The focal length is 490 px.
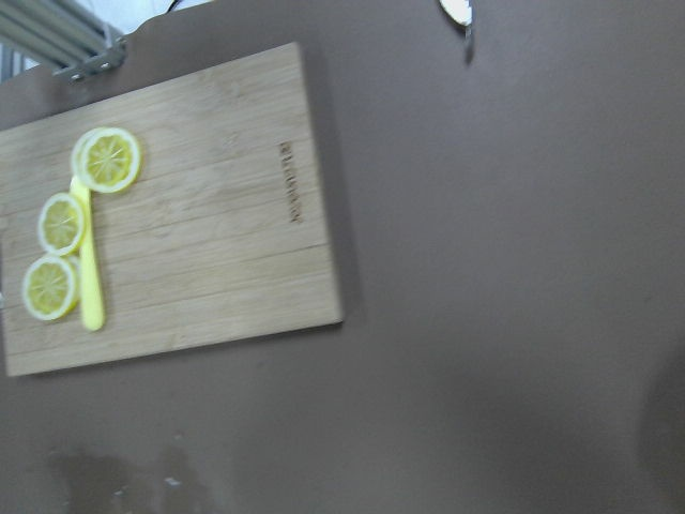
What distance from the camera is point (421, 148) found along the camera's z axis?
1.332 feet

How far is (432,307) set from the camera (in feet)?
1.300

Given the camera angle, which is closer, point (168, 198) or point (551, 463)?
point (551, 463)

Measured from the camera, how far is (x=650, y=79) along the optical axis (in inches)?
14.51

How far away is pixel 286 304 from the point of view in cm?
40.8

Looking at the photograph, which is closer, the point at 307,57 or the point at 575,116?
the point at 575,116

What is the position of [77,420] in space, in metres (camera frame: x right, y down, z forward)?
(-0.251, 0.155, 0.466)

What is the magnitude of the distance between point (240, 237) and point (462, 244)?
0.185 m

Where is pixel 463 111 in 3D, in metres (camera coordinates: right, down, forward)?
(0.097, -0.116, 0.399)

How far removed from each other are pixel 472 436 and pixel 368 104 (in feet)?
0.923

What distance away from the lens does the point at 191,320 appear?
1.401 feet

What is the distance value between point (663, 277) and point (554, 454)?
0.152m

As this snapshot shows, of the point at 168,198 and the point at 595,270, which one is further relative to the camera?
the point at 168,198

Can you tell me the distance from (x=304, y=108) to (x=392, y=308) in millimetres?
182

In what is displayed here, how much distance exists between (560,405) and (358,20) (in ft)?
1.154

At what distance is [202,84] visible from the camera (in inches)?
17.21

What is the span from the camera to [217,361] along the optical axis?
437 millimetres

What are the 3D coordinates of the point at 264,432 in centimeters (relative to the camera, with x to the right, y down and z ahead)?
(-6.7, 15.1, 42.3)

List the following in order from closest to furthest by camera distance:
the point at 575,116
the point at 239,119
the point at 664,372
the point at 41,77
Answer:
the point at 664,372 < the point at 575,116 < the point at 239,119 < the point at 41,77

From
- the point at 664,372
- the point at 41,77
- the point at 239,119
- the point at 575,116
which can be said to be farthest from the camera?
the point at 41,77

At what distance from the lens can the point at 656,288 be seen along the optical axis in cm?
36.0

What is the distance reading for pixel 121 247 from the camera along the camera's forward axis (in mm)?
446

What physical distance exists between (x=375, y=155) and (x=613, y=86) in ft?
0.618
